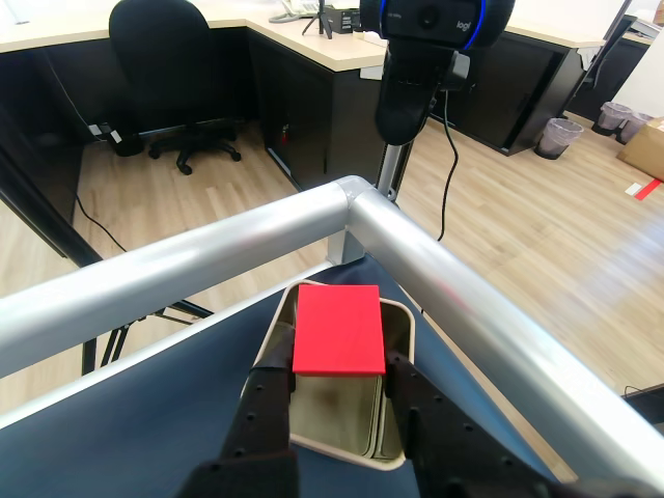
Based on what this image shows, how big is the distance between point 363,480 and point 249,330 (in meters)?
0.126

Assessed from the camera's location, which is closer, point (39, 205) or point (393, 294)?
point (393, 294)

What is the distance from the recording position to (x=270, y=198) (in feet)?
3.896

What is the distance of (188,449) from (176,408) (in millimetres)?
27

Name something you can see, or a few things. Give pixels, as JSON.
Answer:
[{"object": "container", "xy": [396, 325]}]

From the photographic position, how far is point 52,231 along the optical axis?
1.209 ft

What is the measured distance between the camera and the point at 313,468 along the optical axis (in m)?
0.164

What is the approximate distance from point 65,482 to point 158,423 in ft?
0.198

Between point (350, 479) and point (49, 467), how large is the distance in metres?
0.193

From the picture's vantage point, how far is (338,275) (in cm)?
24.2

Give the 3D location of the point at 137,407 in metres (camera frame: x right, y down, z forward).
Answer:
(-0.130, 0.110, 0.176)

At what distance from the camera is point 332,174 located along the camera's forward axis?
97.9cm

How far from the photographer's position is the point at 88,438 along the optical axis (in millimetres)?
165

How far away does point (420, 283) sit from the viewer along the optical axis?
156 mm

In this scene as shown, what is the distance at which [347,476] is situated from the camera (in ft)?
0.531

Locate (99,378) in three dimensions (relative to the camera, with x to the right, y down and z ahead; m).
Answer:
(-0.164, 0.094, 0.184)

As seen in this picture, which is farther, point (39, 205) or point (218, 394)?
point (39, 205)
